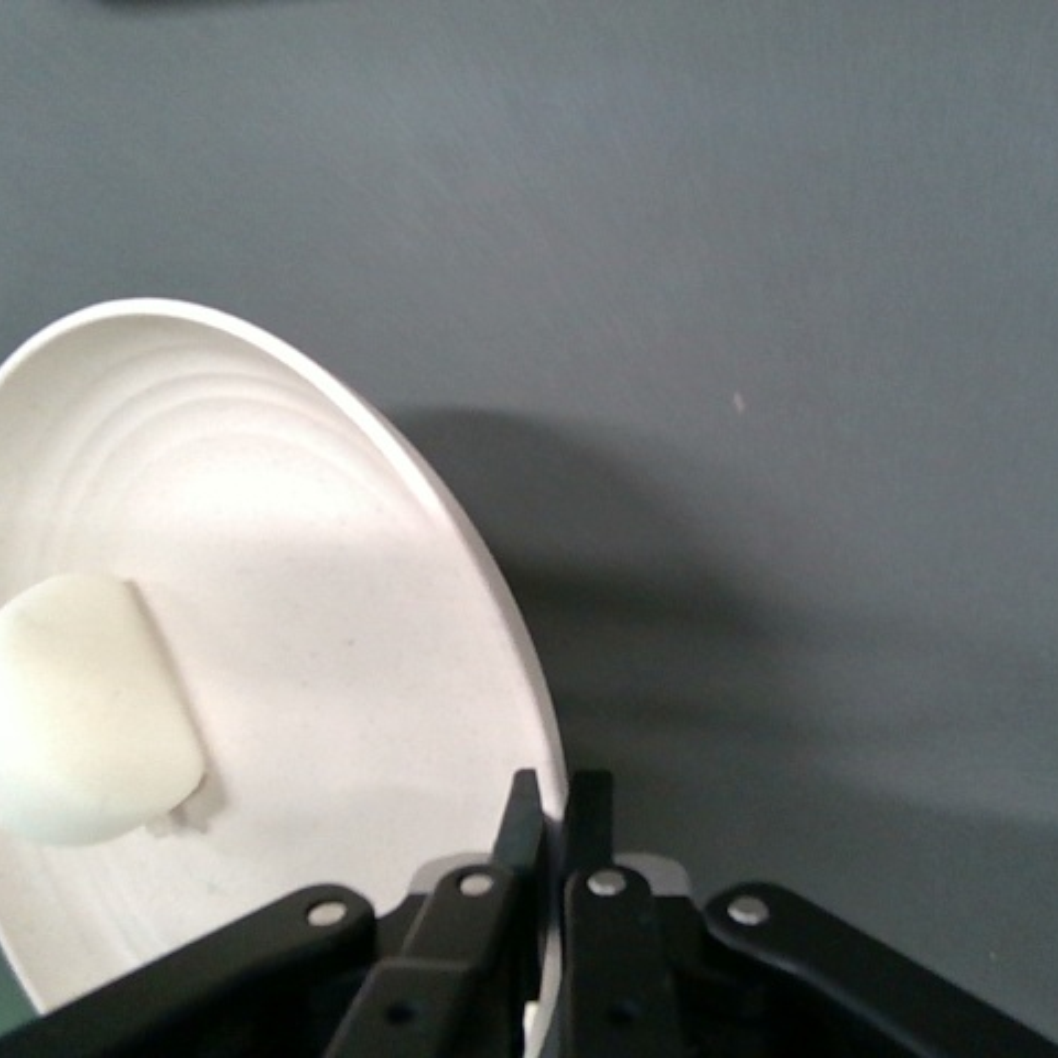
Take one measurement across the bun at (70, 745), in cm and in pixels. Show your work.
Physical span ≈ 6.3 cm
Edges: (6, 604), (112, 839)
Apparent span = √((112 - 6)² + (839 - 604)²) = 258 px
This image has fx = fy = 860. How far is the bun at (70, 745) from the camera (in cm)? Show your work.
Depth = focal length · physical span / apparent span = 860 · 6.3 / 258 = 21.0 cm
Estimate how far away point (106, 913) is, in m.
0.227
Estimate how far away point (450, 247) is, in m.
0.225
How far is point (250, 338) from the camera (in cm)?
16.6
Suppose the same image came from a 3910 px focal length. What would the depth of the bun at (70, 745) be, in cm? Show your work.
Depth = focal length · physical span / apparent span = 3910 · 6.3 / 258 = 95.5 cm
